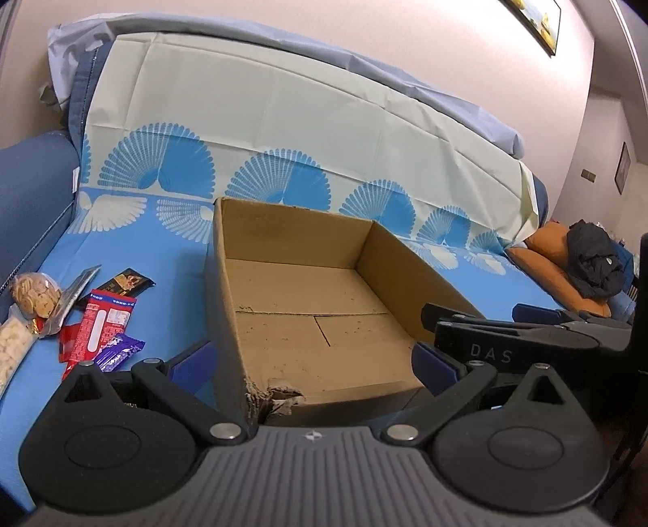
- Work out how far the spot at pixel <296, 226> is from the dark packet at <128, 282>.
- 27.4 centimeters.
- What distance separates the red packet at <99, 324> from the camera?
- 27.3 centimeters.
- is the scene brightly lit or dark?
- bright
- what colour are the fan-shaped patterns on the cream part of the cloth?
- light blue
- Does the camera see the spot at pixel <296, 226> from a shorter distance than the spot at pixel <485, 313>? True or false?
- True.
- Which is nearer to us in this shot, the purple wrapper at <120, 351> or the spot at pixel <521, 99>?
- The purple wrapper at <120, 351>.
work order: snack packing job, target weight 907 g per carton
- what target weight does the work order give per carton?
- the work order gives a target weight of 907 g per carton.
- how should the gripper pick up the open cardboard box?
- pinch one of its upright side walls gently so the cardboard doesn't crush or tear.
